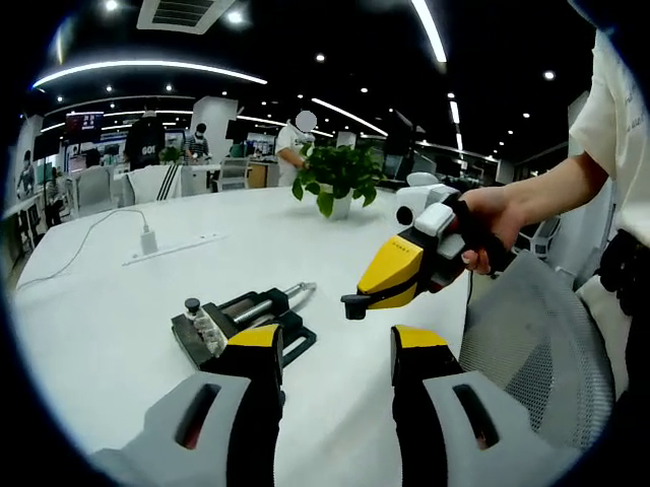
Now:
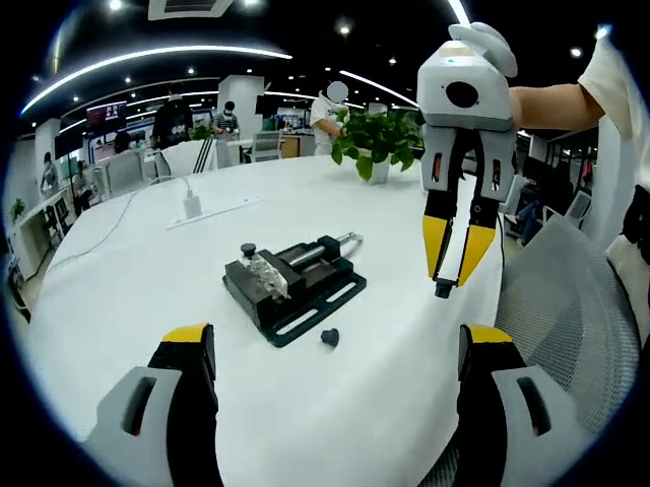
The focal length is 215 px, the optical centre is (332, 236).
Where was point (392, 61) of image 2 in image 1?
[364, 90]
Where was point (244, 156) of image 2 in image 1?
[211, 182]
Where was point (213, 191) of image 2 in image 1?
[173, 223]
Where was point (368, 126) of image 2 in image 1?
[331, 160]
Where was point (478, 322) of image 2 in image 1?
hidden
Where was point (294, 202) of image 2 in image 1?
[250, 241]
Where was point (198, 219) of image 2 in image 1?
[154, 256]
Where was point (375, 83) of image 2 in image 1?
[345, 112]
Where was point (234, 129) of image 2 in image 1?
[203, 153]
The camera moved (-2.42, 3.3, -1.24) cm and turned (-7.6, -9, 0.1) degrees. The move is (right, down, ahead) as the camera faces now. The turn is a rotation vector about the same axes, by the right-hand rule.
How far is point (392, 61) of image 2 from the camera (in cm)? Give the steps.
Same point in image 1: (364, 90)
Lens distortion: too large to triangulate
Estimated depth ~ 349.9 cm
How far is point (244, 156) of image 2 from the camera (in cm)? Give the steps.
Same point in image 1: (211, 182)
Lens distortion: too large to triangulate
Estimated depth ~ 328.6 cm
